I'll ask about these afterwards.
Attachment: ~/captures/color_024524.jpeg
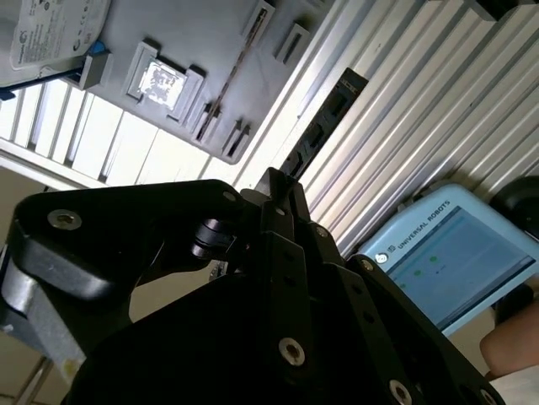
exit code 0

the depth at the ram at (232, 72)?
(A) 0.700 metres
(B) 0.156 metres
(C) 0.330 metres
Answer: C
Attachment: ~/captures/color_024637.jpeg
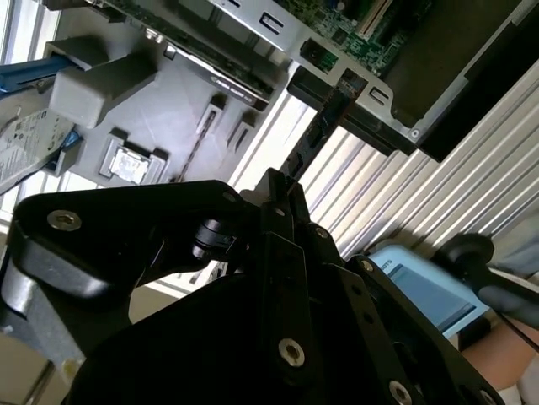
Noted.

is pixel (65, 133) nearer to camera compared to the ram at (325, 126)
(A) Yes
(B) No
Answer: B
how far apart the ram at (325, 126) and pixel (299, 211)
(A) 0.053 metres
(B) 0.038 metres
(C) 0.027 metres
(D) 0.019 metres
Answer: B
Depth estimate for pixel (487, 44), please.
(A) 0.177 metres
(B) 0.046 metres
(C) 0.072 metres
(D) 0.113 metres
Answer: A
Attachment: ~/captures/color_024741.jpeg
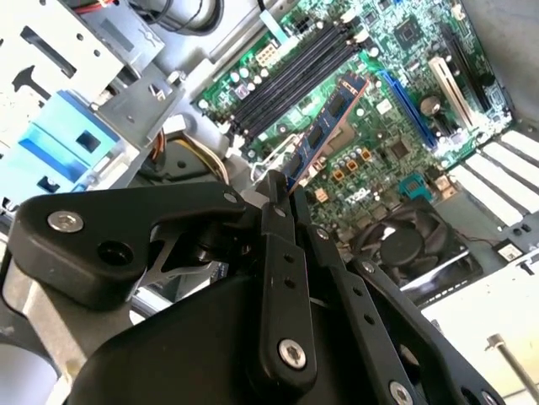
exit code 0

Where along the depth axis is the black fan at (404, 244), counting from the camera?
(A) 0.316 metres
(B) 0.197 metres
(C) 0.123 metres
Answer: A
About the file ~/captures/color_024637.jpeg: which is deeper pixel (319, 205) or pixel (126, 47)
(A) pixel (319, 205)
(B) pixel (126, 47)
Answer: A
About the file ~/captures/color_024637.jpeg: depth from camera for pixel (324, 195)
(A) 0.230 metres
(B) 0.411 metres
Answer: B
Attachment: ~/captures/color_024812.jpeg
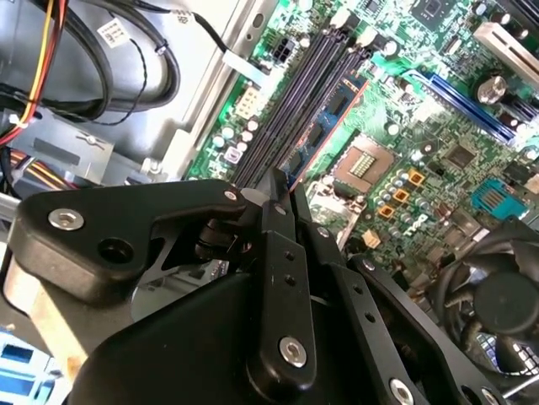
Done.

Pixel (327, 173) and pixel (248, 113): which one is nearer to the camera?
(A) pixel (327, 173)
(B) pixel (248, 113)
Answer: B
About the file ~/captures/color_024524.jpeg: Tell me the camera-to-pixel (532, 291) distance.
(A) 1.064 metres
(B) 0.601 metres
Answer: B
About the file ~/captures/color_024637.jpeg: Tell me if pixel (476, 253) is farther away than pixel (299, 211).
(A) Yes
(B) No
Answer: A
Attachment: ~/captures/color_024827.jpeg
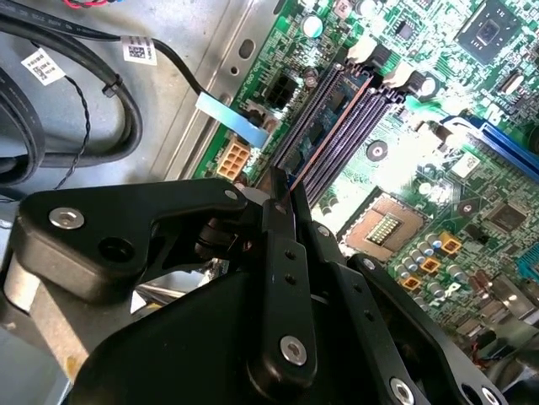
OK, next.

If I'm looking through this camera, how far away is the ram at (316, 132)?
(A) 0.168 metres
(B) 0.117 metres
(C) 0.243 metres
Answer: A
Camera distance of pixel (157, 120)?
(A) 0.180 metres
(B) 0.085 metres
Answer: A
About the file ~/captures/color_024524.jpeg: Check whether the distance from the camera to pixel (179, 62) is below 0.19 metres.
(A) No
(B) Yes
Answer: A
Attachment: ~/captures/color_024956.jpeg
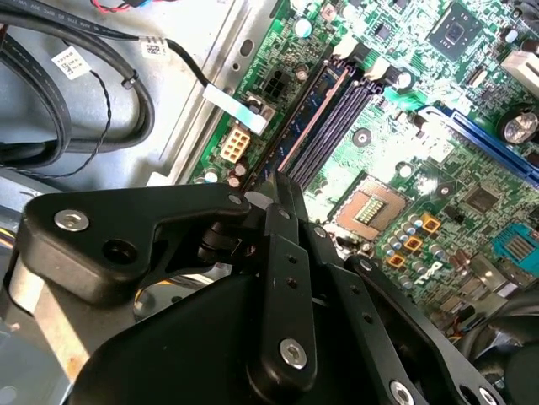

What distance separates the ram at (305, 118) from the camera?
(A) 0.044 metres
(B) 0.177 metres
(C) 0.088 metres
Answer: B
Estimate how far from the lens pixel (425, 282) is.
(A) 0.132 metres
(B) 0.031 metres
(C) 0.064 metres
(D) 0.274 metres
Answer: D
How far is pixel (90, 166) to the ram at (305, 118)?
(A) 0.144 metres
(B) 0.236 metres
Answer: A
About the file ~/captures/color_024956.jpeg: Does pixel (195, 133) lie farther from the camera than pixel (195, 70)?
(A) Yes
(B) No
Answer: A
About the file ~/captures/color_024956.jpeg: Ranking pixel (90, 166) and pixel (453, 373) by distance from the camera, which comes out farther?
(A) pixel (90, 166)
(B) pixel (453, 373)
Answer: A
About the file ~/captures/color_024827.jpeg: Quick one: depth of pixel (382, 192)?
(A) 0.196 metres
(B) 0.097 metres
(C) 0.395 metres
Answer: A
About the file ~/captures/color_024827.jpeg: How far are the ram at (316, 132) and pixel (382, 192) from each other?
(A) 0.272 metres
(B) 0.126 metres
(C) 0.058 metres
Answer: C
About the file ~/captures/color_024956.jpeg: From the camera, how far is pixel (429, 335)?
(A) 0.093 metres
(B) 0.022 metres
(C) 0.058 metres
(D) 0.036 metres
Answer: A
